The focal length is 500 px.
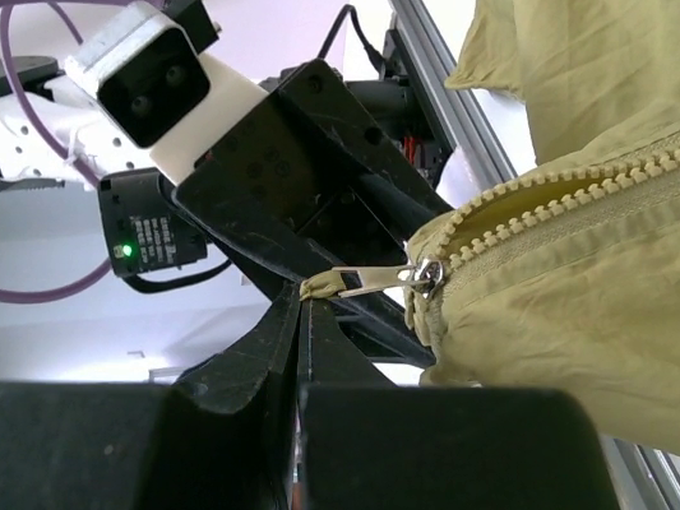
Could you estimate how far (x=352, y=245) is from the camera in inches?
8.09

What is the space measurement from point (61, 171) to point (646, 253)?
1.327 feet

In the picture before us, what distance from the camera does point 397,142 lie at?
463 millimetres

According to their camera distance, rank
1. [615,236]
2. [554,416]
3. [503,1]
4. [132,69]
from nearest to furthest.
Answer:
[554,416], [615,236], [132,69], [503,1]

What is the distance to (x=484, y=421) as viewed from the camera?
3.3 centimetres

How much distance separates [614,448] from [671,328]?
148 millimetres

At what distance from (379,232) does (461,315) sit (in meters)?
0.076

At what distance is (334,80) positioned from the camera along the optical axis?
7.99 inches

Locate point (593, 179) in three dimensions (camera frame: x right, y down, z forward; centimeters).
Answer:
(6.8, -2.1, 13.6)

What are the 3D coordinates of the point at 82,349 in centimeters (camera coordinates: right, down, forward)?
(-139.6, 51.4, 267.7)

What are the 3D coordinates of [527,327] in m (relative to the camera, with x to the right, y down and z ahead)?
(0.048, 0.018, 0.131)

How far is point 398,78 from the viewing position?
0.465 metres

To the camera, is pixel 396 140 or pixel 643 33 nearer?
pixel 643 33

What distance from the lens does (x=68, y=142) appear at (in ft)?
1.221

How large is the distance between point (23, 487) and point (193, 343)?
2.840m

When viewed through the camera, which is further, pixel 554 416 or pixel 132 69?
pixel 132 69

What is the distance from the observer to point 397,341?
0.180 m

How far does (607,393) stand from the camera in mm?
128

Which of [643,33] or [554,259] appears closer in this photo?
[554,259]

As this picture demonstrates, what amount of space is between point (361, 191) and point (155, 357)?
285.8 cm

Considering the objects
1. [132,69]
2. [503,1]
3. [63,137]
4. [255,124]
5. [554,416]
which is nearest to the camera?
[554,416]

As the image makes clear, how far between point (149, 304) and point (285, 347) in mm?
2569

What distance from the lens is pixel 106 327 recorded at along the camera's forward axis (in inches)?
99.07
